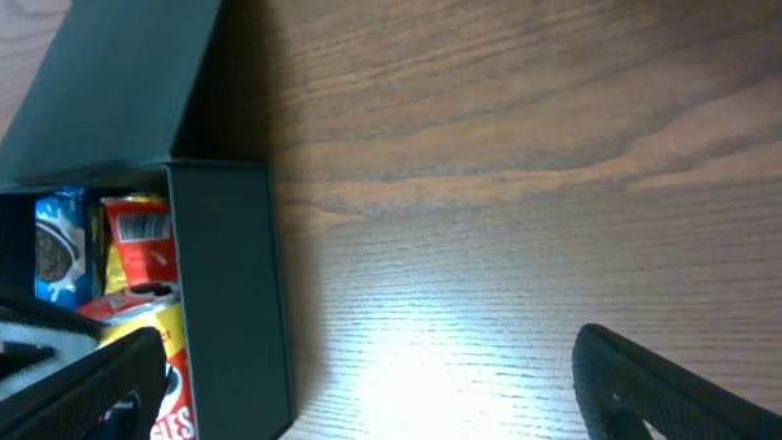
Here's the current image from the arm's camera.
Should the lid at (97, 120) go left or right if it is to be horizontally centred in this photo?
A: right B: left

A

Up or down in the image: which way must the lid at (97, 120) move to reach the red snack packet at (138, 212)?
A: up B: down

B

Does moving the gripper forward 15 inches result in the fingertips stopping short of the red snack packet at (138, 212)?
A: Yes B: No

B

